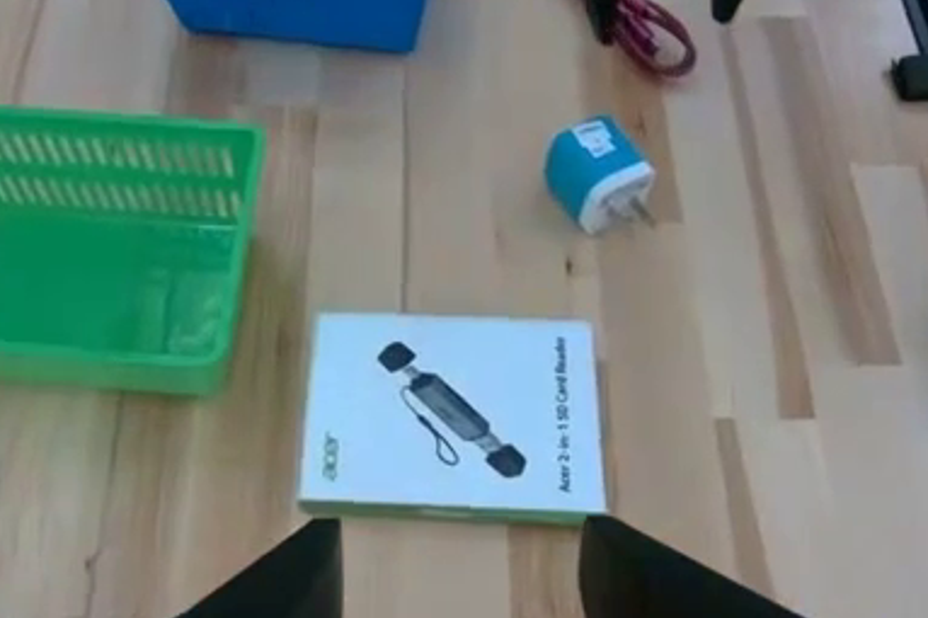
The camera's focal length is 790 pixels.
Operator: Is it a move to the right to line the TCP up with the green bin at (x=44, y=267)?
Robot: nope
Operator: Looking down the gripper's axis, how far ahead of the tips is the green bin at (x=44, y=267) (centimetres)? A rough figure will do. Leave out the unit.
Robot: 27
